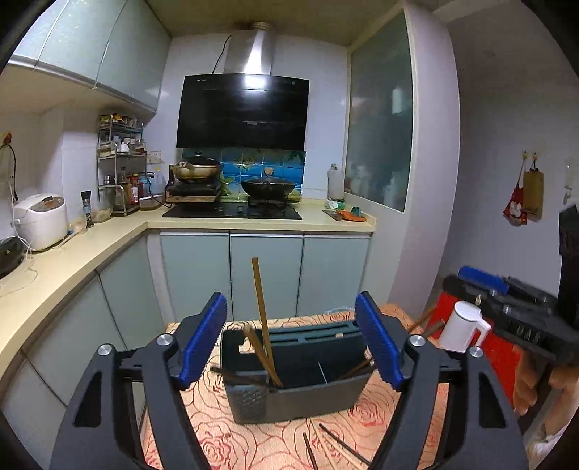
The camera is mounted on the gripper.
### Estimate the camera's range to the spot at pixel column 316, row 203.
Looking through the camera, the spot at pixel column 316, row 203 is about 1635 millimetres away.

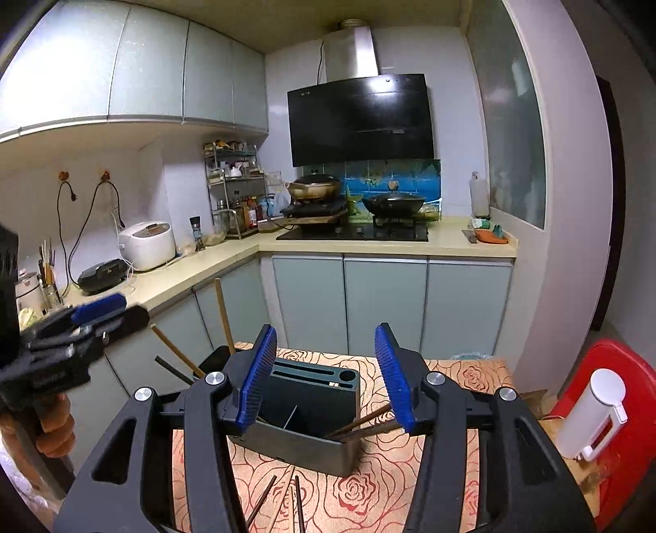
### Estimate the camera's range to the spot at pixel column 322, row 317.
Looking through the camera, the spot at pixel column 322, row 317 is about 1254 millimetres away.

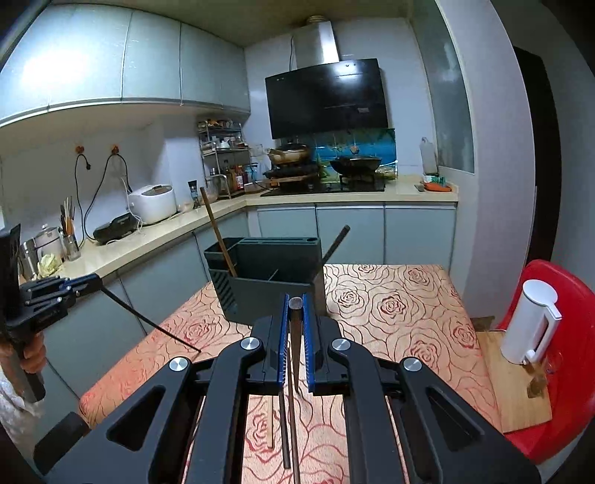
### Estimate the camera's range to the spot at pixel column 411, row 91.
Looking through the camera, the spot at pixel column 411, row 91 is about 1191 millimetres away.

